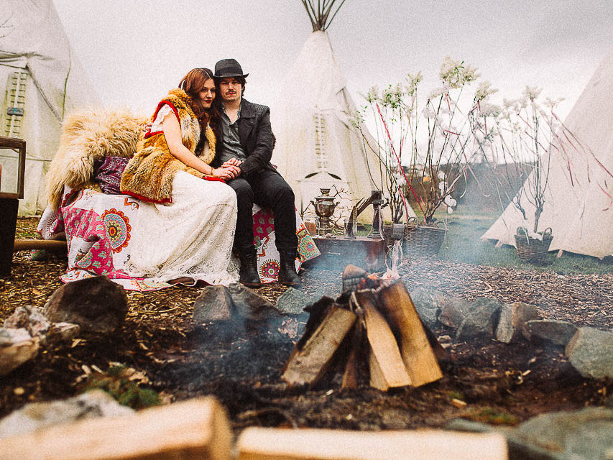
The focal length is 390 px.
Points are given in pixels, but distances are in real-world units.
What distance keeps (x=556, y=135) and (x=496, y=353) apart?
3238 millimetres

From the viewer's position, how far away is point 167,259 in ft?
7.03

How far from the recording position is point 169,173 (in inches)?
87.7

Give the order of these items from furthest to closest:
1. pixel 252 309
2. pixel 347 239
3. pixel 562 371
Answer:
1. pixel 347 239
2. pixel 252 309
3. pixel 562 371

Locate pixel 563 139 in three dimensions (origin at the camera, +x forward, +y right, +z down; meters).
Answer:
(4.07, 2.70, -0.96)

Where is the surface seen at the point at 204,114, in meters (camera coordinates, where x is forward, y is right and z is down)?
(2.44, -0.64, -0.72)

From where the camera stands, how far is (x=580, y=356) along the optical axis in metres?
1.12

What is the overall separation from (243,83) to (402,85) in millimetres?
1654

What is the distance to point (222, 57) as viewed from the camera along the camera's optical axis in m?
2.42

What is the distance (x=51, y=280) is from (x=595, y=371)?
8.04ft

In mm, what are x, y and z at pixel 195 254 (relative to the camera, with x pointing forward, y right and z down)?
(2172, -615, 133)

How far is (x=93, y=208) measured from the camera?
2253 millimetres

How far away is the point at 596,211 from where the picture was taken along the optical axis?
12.3 ft

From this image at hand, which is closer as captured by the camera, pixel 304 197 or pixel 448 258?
pixel 448 258

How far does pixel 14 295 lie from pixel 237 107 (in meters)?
1.59

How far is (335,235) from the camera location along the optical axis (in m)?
2.95

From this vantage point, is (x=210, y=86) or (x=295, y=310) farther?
(x=210, y=86)

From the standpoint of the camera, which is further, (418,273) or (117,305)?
(418,273)

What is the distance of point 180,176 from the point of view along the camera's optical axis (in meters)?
2.24

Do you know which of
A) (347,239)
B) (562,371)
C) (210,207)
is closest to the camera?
(562,371)

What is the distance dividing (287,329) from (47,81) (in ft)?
22.0

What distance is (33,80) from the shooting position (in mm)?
6023
